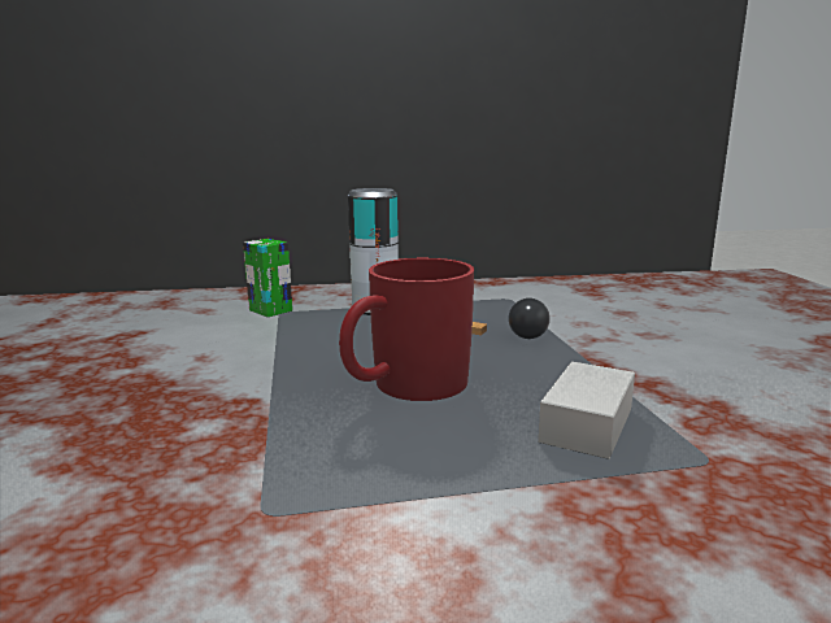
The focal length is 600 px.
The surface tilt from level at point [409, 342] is 88°.
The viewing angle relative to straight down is 73°.
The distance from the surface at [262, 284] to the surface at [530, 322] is 28.9 cm.
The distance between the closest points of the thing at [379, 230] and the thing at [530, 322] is 13.8 cm.
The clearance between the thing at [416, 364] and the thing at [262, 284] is 20.3 cm.
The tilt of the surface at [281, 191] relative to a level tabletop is 90°.
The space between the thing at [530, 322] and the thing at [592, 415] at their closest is 11.7 cm.
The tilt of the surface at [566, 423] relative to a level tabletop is 90°.
